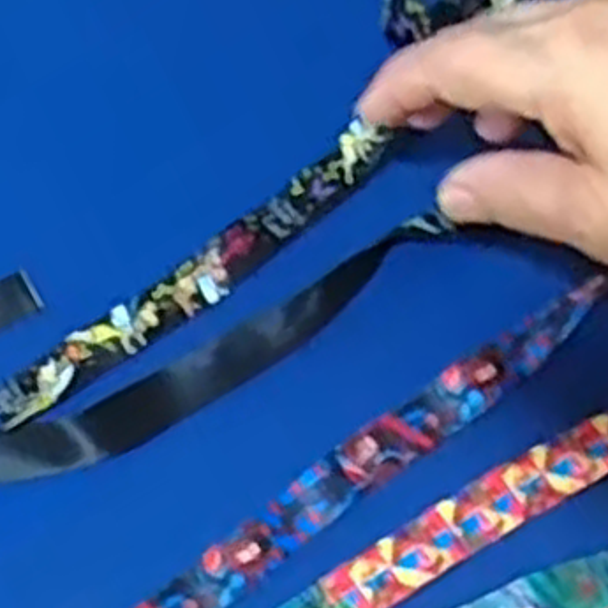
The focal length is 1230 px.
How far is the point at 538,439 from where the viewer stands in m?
0.428

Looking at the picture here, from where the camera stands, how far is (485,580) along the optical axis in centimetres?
40.4

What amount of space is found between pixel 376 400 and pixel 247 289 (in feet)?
0.208

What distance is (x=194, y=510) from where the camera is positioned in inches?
17.29

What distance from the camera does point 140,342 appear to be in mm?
444

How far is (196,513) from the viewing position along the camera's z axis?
1.440ft

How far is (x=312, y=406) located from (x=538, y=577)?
0.350ft

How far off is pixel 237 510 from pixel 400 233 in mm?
119

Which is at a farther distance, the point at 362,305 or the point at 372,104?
the point at 362,305

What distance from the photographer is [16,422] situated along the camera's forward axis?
16.64 inches

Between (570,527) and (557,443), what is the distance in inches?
1.20

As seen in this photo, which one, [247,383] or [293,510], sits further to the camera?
[247,383]

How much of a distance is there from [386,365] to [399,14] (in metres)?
0.139

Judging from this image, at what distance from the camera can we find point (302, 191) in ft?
1.563

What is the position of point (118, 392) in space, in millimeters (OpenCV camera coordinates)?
(-65, 31, 425)

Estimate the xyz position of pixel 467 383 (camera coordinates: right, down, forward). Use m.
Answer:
(0.058, 0.028, 0.436)

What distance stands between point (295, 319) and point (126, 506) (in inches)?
3.59

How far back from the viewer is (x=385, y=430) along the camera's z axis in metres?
0.431

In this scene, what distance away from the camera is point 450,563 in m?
0.406

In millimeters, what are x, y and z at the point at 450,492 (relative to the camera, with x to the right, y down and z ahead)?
(50, 65, 420)

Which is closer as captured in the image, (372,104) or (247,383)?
(372,104)
